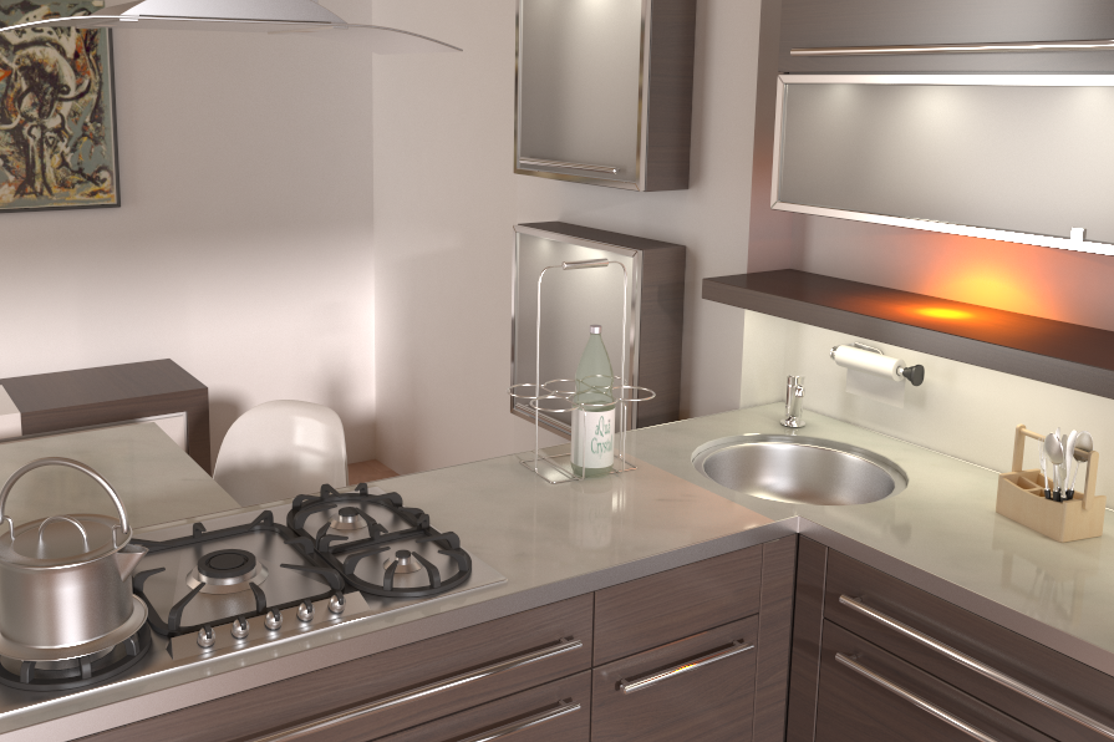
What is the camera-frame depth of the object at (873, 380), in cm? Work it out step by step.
Edges: (834, 360), (905, 380)
True span across the line of sight ~ 17.1 cm
Span in pixels = sqrt((905 - 834)**2 + (380 - 360)**2) = 74 px
Focal length ~ 1100 px
Depth = focal length * true span / span in pixels = 1100 * 17.1 / 74 = 254.2 cm
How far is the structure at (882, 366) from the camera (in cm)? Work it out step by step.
Edges: (831, 351), (924, 376)
True span across the line of sight ~ 22.3 cm
Span in pixels = sqrt((924 - 831)**2 + (376 - 351)**2) = 96 px
Depth = focal length * true span / span in pixels = 1100 * 22.3 / 96 = 255.5 cm
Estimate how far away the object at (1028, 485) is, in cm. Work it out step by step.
Edges: (999, 475), (1104, 515)
True span across the line of sight ~ 21.2 cm
Span in pixels = sqrt((1104 - 999)**2 + (515 - 475)**2) = 112 px
Depth = focal length * true span / span in pixels = 1100 * 21.2 / 112 = 208.2 cm
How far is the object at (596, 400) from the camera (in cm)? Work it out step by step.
Edges: (596, 324), (592, 475)
True span across the line of sight ~ 31.9 cm
Span in pixels = sqrt((596 - 592)**2 + (475 - 324)**2) = 151 px
Depth = focal length * true span / span in pixels = 1100 * 31.9 / 151 = 232.4 cm
